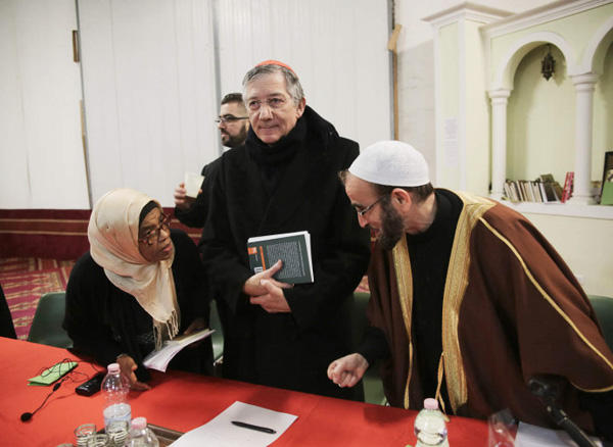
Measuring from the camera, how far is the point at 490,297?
156 centimetres

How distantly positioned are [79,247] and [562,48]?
677cm

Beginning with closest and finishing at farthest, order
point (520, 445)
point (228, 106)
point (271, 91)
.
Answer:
point (520, 445)
point (271, 91)
point (228, 106)

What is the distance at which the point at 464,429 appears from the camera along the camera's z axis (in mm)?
1443

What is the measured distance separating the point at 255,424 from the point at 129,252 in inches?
33.8

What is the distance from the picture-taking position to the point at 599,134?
4223 millimetres

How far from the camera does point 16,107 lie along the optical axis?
25.7ft

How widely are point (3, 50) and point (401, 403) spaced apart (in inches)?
338

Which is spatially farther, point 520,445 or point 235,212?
point 235,212

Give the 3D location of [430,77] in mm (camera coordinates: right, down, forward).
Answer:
(1272, -1502, 4957)

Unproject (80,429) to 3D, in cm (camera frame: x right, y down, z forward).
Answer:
(-70, 63, 149)

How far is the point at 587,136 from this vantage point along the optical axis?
4.05 m

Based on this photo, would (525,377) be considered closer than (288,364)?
Yes

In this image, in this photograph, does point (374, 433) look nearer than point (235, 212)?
Yes

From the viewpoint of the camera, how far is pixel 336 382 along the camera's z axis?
158 cm

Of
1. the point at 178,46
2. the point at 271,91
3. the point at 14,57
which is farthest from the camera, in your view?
the point at 14,57

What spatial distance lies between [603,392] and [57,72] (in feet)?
26.6

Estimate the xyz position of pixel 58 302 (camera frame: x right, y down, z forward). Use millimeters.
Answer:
(-1467, 469, 2865)

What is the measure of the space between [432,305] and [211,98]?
17.6 ft

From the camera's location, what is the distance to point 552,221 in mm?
4273

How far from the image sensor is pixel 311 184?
1937 mm

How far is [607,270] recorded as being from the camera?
393 cm

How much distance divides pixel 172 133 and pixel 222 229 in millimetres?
5124
